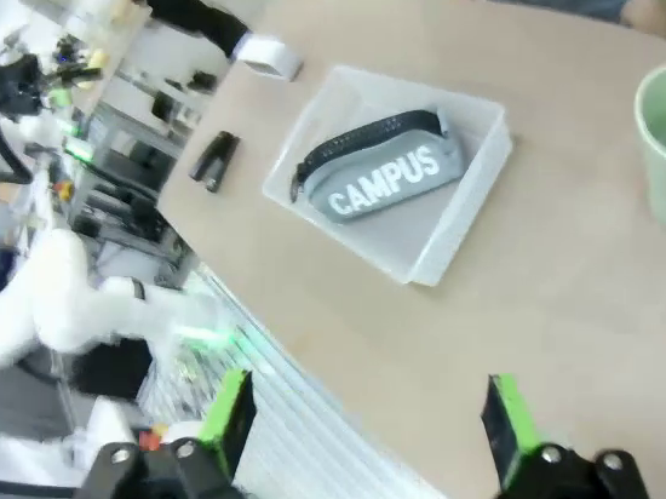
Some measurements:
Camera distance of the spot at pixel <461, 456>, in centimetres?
41.5 centimetres
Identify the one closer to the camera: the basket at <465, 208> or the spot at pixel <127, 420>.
the basket at <465, 208>
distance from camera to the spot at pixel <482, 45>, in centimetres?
53.7 centimetres
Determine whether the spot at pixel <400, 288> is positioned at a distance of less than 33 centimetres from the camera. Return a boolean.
false
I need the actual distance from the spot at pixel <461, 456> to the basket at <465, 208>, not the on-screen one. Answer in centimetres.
26.6 centimetres
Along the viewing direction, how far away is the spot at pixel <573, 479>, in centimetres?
8.3 centimetres
